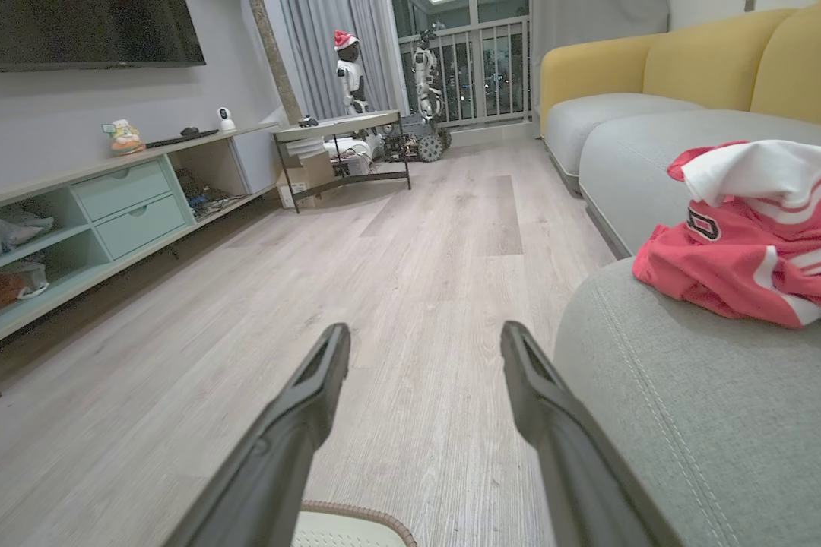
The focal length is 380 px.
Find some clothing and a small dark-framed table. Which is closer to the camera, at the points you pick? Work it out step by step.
Clothing: at (771, 235), depth ≈ 31.4 cm
Small dark-framed table: at (352, 124), depth ≈ 226.9 cm
Comparison: 31.4 < 226.9
Closer: clothing
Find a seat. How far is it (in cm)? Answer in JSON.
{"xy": [735, 425], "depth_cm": 26.5}
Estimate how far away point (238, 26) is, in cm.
277.4
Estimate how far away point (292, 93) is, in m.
2.835
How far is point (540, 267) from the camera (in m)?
1.274
